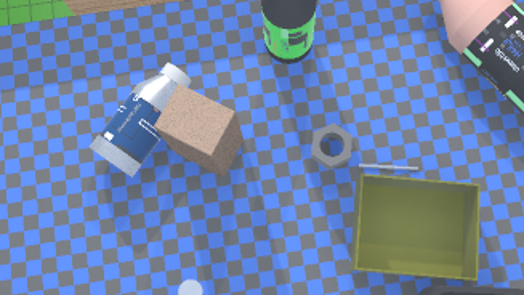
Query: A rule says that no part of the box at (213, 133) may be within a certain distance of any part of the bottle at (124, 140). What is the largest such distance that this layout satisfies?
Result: 0.4 in
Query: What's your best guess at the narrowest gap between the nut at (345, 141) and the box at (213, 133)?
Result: 2.7 in
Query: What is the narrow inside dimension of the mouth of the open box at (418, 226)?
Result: 3.3 in
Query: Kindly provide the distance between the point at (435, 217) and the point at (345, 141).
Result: 4.6 in
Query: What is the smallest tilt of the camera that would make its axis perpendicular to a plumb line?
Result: 77 degrees
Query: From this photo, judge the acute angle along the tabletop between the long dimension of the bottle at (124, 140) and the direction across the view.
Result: 55 degrees
